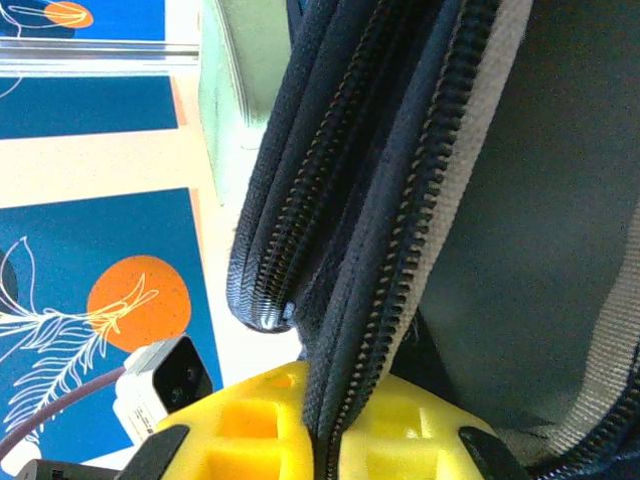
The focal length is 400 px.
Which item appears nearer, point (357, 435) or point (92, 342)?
point (357, 435)

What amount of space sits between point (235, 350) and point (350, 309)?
68.4cm

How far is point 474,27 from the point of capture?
0.052 meters

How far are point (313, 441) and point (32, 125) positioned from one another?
0.748 metres

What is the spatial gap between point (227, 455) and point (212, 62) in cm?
55.1

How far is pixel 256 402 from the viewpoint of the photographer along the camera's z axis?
0.235 ft

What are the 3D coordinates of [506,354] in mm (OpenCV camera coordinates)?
(45, 28, 96)

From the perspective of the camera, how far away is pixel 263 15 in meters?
0.456

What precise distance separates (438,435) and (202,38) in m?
0.604

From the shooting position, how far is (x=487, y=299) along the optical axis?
0.315ft

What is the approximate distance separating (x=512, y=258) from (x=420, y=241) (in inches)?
1.76

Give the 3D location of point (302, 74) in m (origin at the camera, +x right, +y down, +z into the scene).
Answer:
(-0.003, -0.029, 0.070)

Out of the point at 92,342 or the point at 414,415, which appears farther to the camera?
the point at 92,342

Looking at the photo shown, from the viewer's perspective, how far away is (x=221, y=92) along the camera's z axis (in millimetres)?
477

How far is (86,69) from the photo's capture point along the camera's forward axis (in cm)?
64.9

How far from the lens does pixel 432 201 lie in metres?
0.057

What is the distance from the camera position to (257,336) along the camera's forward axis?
28.11 inches

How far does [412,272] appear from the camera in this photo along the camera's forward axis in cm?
5.9

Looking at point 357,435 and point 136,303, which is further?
point 136,303

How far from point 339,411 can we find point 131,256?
26.38 inches

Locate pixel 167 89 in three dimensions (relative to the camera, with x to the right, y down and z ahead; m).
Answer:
(-0.272, -0.269, 0.700)
